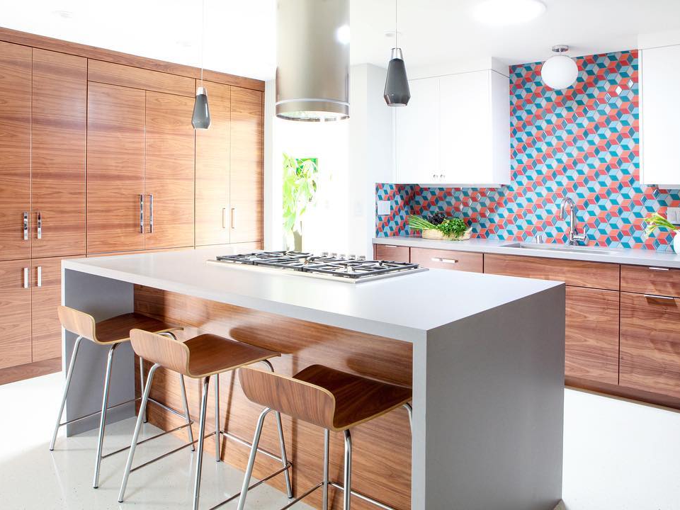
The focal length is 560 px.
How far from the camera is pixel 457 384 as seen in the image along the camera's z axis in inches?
61.1

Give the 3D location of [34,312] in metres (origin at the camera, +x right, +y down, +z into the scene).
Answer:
(-2.05, 0.39, 3.79)

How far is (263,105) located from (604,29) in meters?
2.94

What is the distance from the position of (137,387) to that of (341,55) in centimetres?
215

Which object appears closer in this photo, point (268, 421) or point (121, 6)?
point (268, 421)

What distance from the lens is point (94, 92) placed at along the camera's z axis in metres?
4.02

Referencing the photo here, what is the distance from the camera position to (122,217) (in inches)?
167

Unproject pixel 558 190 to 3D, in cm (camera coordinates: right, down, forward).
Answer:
(167, -50, 428)

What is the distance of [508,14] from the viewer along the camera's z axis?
3.13 metres

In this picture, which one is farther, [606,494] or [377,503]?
[606,494]

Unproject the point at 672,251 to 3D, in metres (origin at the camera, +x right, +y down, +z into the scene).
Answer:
(2.25, -0.03, 3.77)

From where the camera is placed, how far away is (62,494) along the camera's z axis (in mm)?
2378

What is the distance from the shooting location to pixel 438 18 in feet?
10.8

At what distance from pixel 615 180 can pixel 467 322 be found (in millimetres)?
3010

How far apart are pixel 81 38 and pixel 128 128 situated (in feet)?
2.25

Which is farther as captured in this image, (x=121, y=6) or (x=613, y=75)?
(x=613, y=75)

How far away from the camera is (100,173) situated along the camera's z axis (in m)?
4.08

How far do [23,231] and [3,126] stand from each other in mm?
676

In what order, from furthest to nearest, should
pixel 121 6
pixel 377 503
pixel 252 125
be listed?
1. pixel 252 125
2. pixel 121 6
3. pixel 377 503

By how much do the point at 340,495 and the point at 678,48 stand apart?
3.24 metres

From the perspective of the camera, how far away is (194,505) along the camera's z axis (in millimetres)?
2116

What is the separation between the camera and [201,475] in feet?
7.96

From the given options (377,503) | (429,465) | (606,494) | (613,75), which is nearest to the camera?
(429,465)
